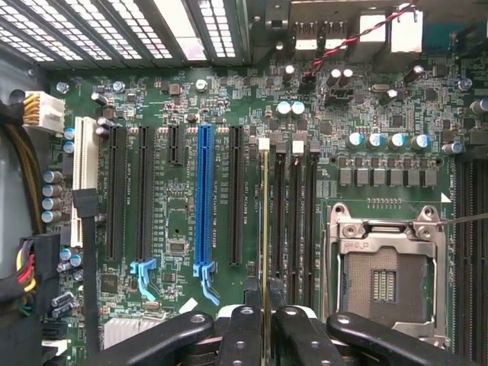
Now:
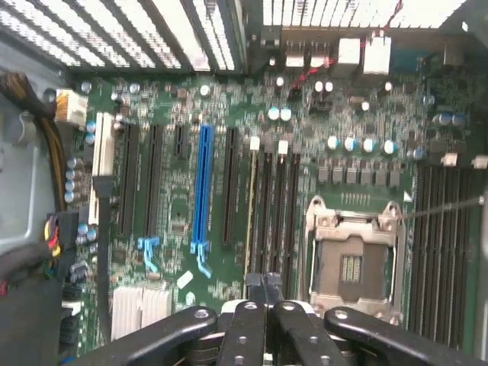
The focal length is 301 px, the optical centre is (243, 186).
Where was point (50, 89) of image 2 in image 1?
[18, 90]
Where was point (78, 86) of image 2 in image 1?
[52, 86]
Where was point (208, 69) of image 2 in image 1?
[204, 58]
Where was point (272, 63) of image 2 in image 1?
[279, 48]
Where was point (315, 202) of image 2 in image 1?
[337, 209]
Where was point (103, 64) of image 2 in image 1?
[80, 57]
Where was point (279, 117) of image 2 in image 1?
[290, 111]
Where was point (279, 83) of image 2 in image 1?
[288, 71]
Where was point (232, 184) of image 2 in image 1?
[238, 192]
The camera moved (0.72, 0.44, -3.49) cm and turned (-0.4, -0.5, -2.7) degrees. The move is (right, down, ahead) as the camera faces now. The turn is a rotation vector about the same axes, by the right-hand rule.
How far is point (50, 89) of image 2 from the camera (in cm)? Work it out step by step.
In image 1: (18, 90)
Lens distortion: small
Without the rotation = (18, 90) rotated by (0.4, 0.5, 2.7) degrees = (26, 78)
Disparity in x = 26 - 50 = -24 px
Pixels from centre = 26 - 243 = -217 px
Depth = (focal length * move right - pixels from centre * move ahead) / disparity = (301 * 0.72 - (-217) * (-3.49)) / (-24) = (216.72 - 757.33) / (-24) = -540.61 / (-24) = 22.5 cm
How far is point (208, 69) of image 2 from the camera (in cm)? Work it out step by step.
In image 1: (204, 58)
Lens distortion: small
Without the rotation = (204, 58) rotated by (0.4, 0.5, 2.7) degrees = (213, 54)
Disparity in y = 54 - 69 = -15 px
Pixels from centre = 54 - 186 = -132 px
Depth = (focal length * move down - pixels from centre * move ahead) / disparity = (301 * 0.44 - (-132) * (-3.49)) / (-15) = (132.44 - 460.68) / (-15) = -328.24 / (-15) = 21.9 cm
